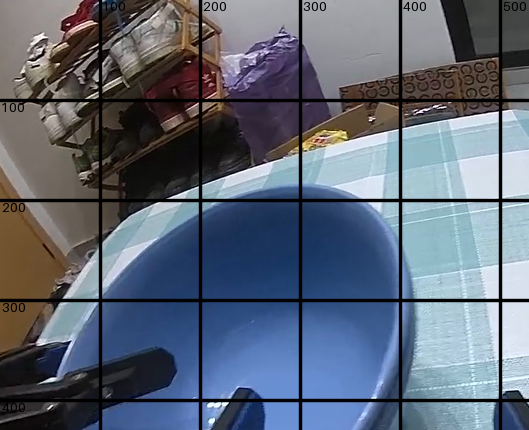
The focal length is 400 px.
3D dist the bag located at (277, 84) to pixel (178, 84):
30.2 cm
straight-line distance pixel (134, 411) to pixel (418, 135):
37.7 cm
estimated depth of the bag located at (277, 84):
94.0 cm
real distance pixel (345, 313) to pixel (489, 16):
180.0 cm
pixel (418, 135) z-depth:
40.7 cm
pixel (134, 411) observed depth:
17.7 cm
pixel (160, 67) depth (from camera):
104.9 cm
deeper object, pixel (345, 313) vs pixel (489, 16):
pixel (489, 16)
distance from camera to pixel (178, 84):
105.8 cm
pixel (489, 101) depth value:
97.0 cm
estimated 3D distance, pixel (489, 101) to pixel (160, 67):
93.6 cm
